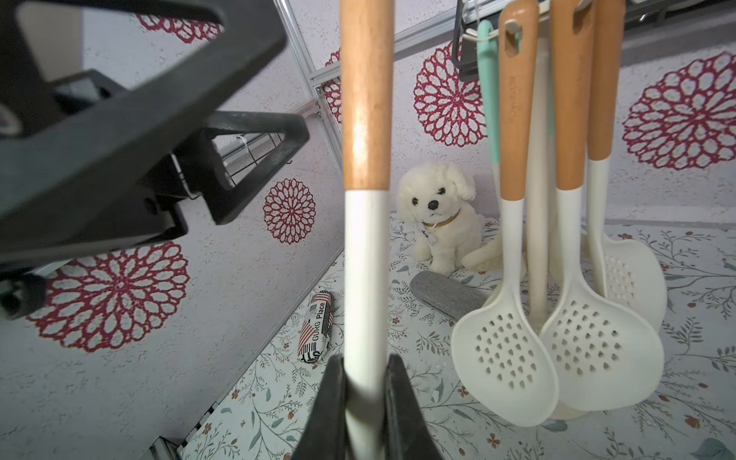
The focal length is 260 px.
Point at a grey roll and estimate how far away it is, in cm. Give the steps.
Position in the image: (446, 296)
Opposite edges: (439, 311), (453, 278)
Span in pixels = √((453 − 439)² + (311 − 278)²) = 36 px
Physical span ≈ 6.5 cm
Distance from the camera = focal length × physical span ÷ span in pixels = 260 × 6.5 ÷ 36 = 46.9 cm
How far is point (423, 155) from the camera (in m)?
0.695
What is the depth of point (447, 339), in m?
0.452
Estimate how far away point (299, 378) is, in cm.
50.0
